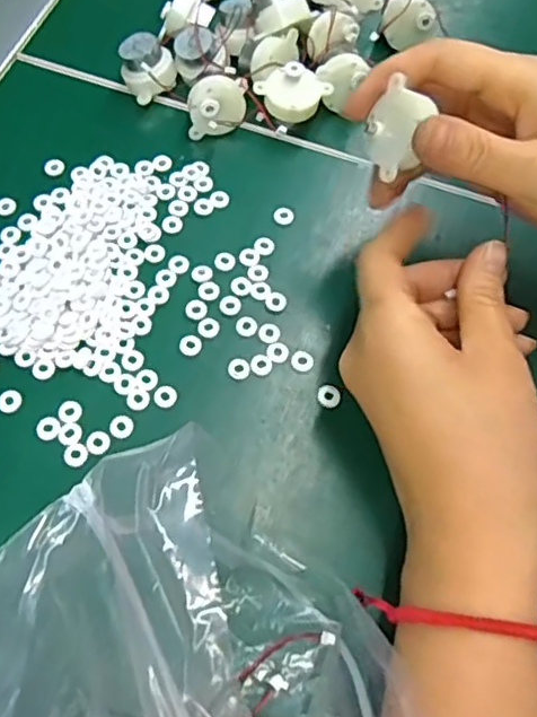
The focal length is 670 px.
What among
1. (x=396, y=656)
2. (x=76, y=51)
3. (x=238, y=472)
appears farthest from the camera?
(x=76, y=51)

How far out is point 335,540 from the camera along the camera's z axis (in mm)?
307

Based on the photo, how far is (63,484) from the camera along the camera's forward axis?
0.988 feet

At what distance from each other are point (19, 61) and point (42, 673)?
35.8cm

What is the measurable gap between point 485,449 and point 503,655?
66mm

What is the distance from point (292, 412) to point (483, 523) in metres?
0.107

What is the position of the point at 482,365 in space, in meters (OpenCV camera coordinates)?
(0.081, 0.002, 0.265)

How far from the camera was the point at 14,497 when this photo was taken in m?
0.297

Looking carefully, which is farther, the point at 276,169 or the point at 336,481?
the point at 276,169

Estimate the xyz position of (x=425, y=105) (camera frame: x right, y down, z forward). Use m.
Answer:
(0.065, -0.105, 0.275)

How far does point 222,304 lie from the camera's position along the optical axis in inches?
13.50

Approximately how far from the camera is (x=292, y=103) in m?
0.370

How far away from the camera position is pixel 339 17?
0.390m

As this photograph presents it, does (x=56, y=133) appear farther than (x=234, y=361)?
Yes

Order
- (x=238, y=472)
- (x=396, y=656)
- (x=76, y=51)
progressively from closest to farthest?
1. (x=396, y=656)
2. (x=238, y=472)
3. (x=76, y=51)

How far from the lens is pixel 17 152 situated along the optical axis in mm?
370

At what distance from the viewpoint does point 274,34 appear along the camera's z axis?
37.7 cm

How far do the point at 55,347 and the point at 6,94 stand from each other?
0.585 feet

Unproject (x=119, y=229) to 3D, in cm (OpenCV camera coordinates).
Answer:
(-8.1, -6.9, 35.2)

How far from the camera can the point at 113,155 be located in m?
0.371

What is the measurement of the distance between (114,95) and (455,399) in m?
0.277

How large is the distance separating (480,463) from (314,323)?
0.398ft

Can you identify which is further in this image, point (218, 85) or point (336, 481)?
point (218, 85)
